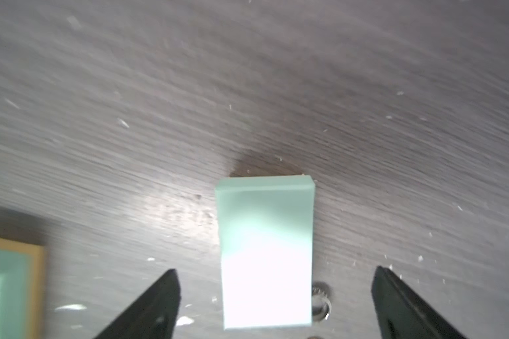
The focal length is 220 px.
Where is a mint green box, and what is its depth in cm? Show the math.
Location: (265, 206)
Opposite edges: (221, 253), (312, 249)
Span in the image = sqrt((312 - 221)**2 + (253 - 249)**2) = 91 px
Physical span ~ 4.8 cm
Distance from the camera = focal length * physical span / span in the image = 220 * 4.8 / 91 = 11.6 cm
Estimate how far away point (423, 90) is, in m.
0.133
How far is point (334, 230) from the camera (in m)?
0.147
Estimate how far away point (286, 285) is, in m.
0.121
